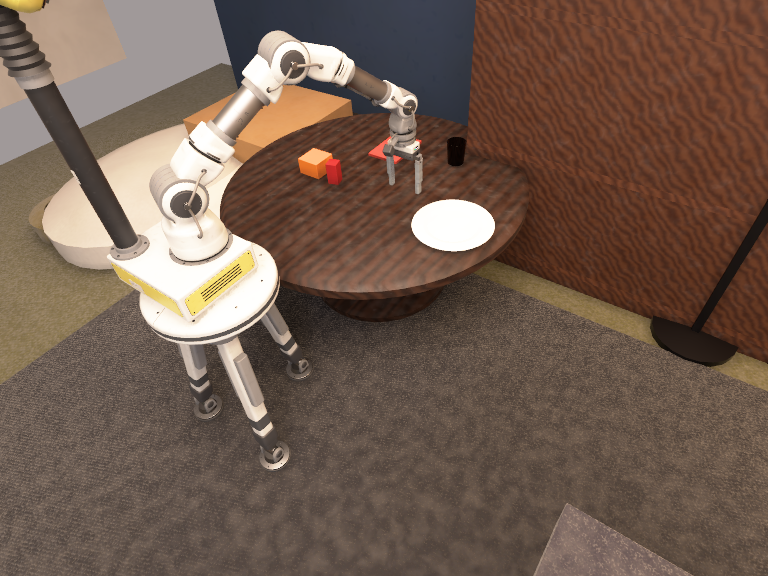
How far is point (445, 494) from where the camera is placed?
55.56 inches

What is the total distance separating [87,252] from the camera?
2.151 meters

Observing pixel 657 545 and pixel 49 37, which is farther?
pixel 49 37

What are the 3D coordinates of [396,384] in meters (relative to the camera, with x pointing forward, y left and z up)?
(1.685, -0.043, -0.333)

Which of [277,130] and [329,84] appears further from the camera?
[329,84]

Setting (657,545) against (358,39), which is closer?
(657,545)

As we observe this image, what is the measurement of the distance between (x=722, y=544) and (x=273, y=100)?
1560mm

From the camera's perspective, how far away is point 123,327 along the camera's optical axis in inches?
76.83

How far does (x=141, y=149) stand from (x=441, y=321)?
6.022 ft

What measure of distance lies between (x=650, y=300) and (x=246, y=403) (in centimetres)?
144.6

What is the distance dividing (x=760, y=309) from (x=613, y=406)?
0.562 meters

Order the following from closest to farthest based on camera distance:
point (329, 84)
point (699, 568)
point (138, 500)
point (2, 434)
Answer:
point (699, 568) < point (138, 500) < point (2, 434) < point (329, 84)

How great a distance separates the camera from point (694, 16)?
1209mm

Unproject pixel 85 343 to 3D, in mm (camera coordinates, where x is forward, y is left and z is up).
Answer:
(1904, 1163, -216)

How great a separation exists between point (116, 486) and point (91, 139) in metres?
2.518

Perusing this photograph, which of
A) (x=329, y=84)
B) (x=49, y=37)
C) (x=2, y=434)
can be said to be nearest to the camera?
(x=2, y=434)

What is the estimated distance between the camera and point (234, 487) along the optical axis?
146.4 centimetres

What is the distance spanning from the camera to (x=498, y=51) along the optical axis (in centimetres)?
154.6

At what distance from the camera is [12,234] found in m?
2.465

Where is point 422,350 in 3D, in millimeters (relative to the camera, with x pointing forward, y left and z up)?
(1781, -140, -228)

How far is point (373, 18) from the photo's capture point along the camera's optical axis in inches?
99.79

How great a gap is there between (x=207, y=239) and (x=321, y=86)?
2263 millimetres

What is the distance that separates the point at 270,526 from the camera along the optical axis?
1378 millimetres
